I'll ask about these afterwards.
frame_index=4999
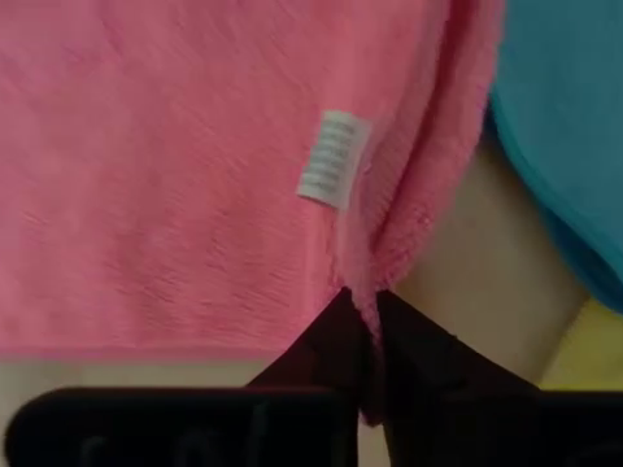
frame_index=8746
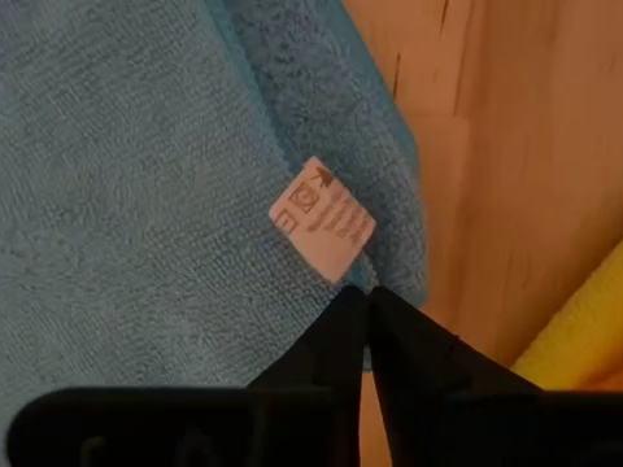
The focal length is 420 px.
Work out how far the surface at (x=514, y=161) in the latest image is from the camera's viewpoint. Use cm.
11.0 centimeters
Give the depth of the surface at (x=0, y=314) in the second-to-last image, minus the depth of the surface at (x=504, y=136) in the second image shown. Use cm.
4.9 centimeters
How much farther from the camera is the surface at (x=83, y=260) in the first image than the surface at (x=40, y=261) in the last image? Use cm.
3.1 centimeters
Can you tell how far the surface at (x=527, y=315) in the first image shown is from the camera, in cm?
13.6 centimeters
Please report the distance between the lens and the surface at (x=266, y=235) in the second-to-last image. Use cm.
14.5 centimeters
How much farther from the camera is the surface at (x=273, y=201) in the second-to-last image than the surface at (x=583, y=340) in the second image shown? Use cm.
4.0 centimeters
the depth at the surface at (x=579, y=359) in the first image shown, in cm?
12.1 centimeters
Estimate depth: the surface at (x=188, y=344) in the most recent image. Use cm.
12.2 centimeters
